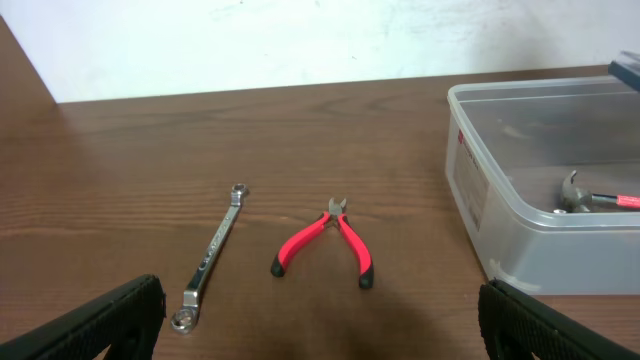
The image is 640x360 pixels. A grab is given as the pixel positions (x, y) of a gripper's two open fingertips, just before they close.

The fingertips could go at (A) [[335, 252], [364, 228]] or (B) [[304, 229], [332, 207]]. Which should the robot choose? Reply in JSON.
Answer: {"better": "A", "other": "slips"}

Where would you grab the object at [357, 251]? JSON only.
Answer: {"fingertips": [[335, 251], [378, 248]]}

